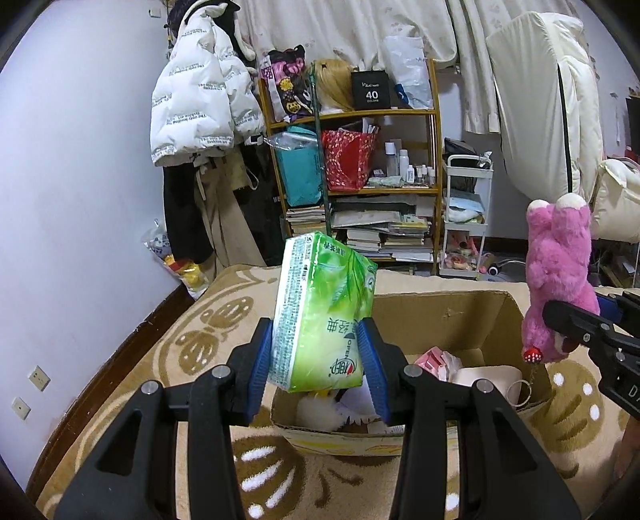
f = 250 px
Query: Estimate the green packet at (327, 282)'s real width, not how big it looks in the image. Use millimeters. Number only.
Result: 42
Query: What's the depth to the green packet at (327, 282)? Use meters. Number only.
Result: 0.109
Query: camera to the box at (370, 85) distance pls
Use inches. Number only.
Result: 29.3
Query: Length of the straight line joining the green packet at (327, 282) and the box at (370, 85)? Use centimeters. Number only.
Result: 94.6
